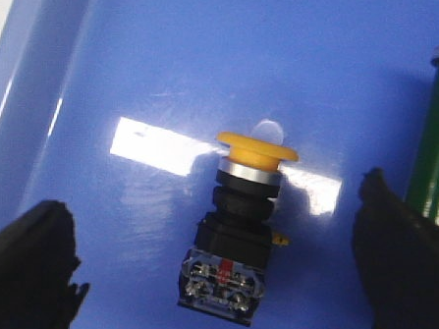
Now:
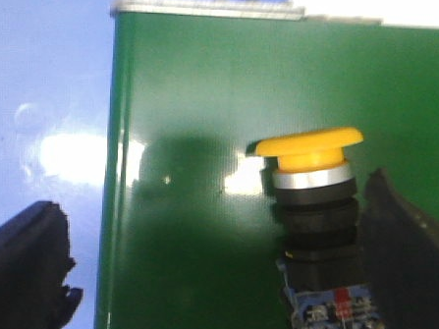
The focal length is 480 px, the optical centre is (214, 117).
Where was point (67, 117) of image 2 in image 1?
[307, 143]
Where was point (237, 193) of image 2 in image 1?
out of view
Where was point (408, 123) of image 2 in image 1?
out of view
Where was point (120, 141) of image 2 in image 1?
[430, 195]
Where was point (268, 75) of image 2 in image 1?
out of view
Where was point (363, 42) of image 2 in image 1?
out of view
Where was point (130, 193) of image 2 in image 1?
hidden
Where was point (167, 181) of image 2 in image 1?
out of view
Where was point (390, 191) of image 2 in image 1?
on the gripper
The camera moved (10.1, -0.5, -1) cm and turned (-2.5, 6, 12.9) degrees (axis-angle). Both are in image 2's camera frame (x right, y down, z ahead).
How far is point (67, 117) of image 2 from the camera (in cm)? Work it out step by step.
In image 1: (307, 143)
Lens distortion: small
Corrected for the turn = (307, 143) rotated by (2.5, -6, -12.9) degrees = (257, 106)
Shift in x = 257 - 67 = 190 px
Pixels from centre = 257 - 214 = 43 px
Depth = (focal length * move right - pixels from centre * move ahead) / shift = (480 * 10.1 - 43 * (-1)) / 190 = (4848 - (-43)) / 190 = 4891 / 190 = 25.7 cm
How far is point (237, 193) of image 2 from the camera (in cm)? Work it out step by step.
In image 1: out of view, so can't triangulate
Estimated depth: about 19.4 cm
